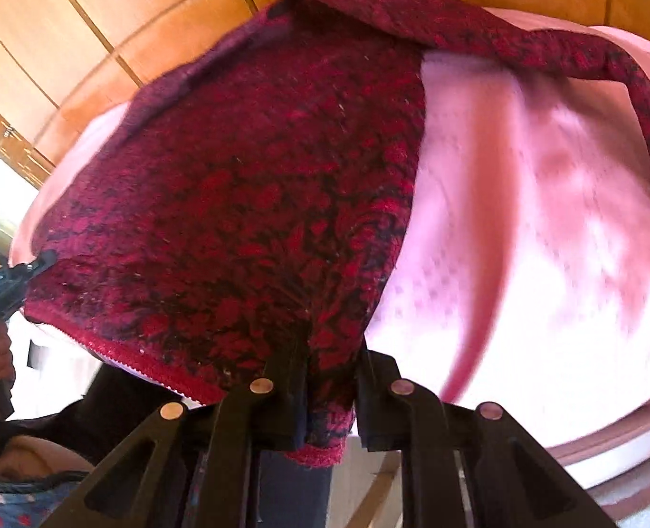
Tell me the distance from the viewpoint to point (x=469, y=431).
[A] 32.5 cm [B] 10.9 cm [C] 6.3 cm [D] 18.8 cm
C
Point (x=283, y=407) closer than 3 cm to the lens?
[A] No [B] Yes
A
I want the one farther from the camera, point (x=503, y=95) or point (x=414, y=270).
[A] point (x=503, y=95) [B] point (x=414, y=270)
A
